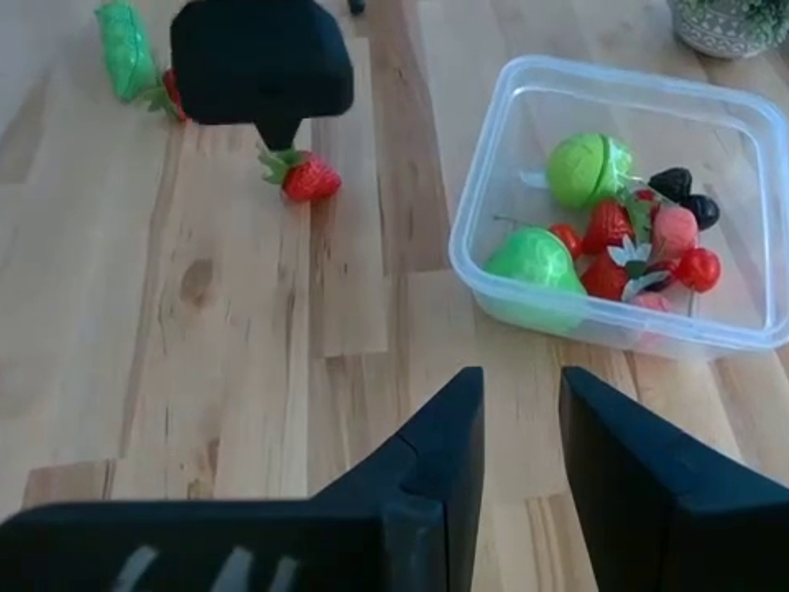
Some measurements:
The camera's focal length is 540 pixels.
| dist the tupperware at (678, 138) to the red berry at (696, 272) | 12.6 cm. |
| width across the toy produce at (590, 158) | 5.1 cm. |
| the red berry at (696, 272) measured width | 2.3 cm. |
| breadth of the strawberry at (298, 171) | 4.7 cm. |
